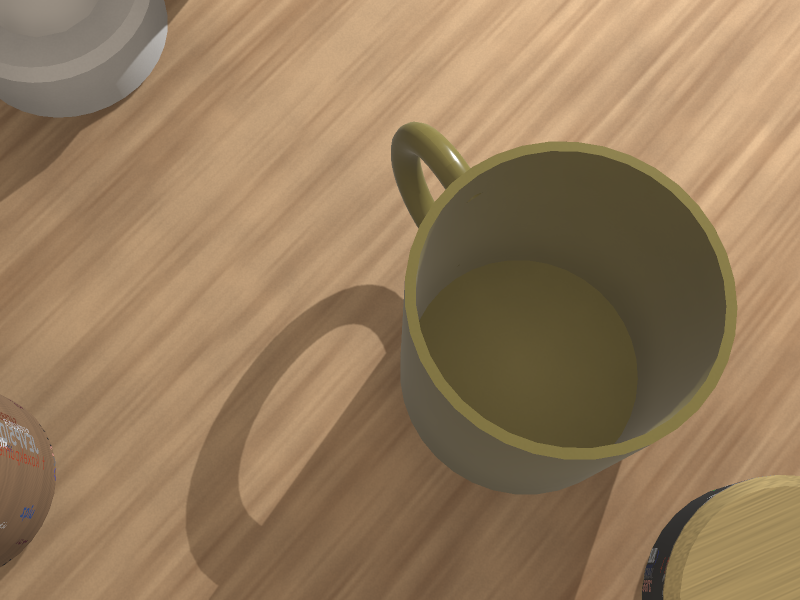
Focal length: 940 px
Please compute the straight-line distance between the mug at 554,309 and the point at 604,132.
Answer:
Roughly 79 mm
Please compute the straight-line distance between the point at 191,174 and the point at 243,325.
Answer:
Roughly 66 mm
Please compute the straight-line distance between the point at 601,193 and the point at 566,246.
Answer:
Roughly 49 mm
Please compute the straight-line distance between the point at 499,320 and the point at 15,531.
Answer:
Roughly 181 mm
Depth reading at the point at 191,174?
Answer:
Roughly 370 mm
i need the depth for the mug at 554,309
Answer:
Roughly 352 mm
